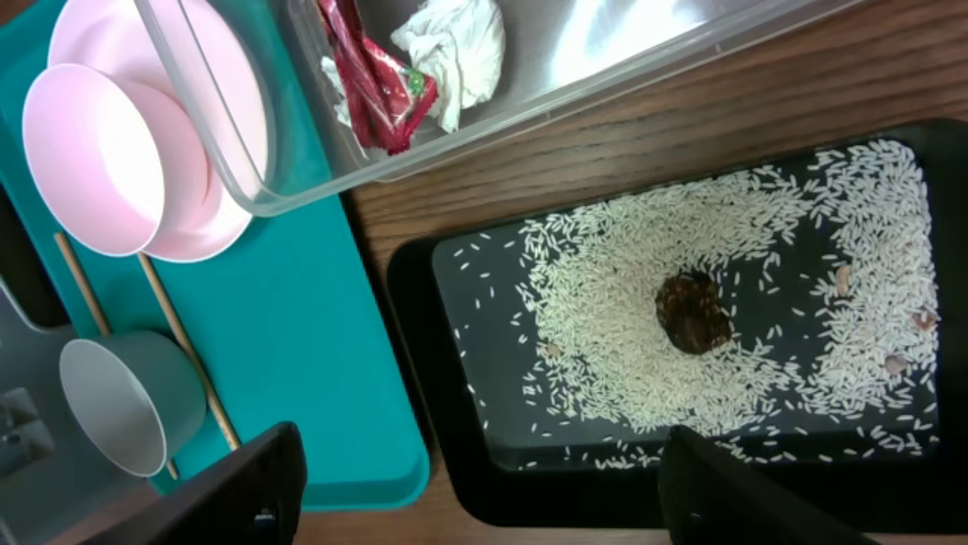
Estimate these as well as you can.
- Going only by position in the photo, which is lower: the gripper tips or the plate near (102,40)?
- the gripper tips
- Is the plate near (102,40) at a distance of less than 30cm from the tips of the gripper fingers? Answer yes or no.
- no
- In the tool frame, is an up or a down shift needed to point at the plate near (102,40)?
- up
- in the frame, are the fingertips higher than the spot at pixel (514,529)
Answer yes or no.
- yes
